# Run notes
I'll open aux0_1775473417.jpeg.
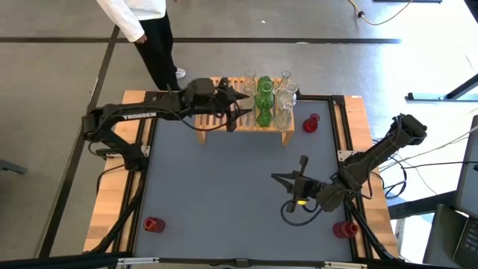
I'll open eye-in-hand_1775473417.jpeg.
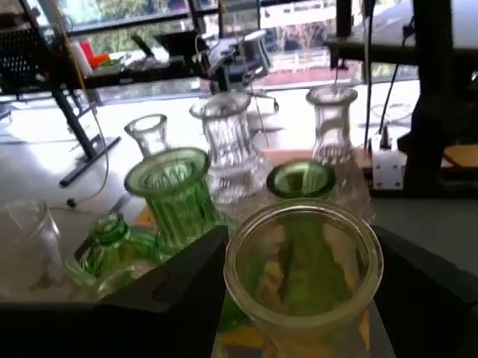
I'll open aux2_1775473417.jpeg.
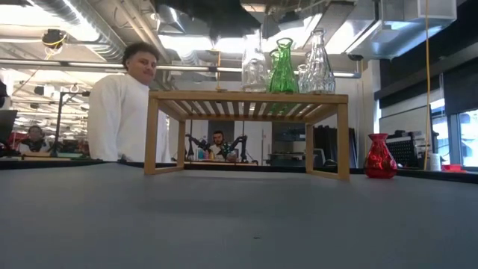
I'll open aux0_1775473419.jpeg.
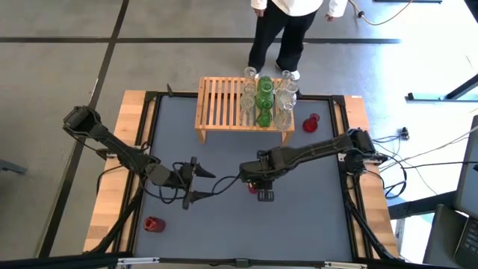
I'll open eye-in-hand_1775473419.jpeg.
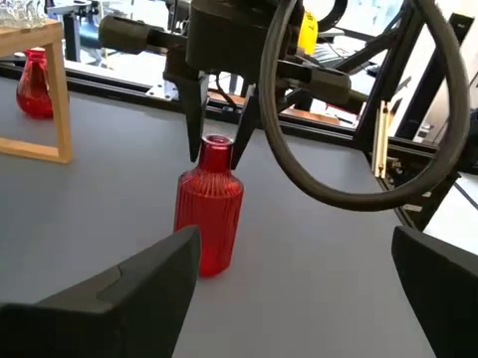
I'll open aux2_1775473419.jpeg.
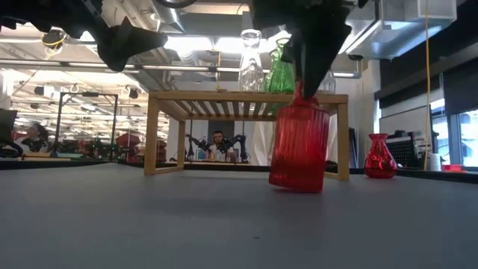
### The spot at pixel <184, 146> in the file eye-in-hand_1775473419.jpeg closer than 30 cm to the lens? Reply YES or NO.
NO.

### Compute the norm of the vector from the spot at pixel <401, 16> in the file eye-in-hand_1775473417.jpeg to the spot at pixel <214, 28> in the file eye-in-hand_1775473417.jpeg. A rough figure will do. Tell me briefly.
About 260 cm.

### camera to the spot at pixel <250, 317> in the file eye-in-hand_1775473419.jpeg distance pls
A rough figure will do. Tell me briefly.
Roughly 28 cm from the viewpoint.

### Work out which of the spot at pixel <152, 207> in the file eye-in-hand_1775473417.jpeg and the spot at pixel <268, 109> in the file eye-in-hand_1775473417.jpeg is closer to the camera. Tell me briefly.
Pretty sure it's the spot at pixel <152, 207> in the file eye-in-hand_1775473417.jpeg.

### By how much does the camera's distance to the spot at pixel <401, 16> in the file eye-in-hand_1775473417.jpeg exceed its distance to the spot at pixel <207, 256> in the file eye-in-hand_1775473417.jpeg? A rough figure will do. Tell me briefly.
Around 91 cm deeper.

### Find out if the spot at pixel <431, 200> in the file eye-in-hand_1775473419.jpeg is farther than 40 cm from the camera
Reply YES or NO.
YES.

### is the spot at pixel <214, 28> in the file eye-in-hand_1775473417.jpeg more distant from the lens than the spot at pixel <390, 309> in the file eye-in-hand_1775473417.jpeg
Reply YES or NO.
YES.

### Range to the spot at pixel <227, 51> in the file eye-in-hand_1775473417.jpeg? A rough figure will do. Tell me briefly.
I'd estimate 207 cm.

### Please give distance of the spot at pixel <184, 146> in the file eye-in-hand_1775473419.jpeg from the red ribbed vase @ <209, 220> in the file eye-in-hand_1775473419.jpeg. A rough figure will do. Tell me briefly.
Roughly 27 cm.

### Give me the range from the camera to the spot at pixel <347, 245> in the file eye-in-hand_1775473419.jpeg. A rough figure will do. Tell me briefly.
The camera is 39 cm from the spot at pixel <347, 245> in the file eye-in-hand_1775473419.jpeg.

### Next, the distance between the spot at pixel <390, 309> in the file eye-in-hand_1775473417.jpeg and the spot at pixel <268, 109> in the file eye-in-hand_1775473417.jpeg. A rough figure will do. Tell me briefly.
Close to 300 cm.

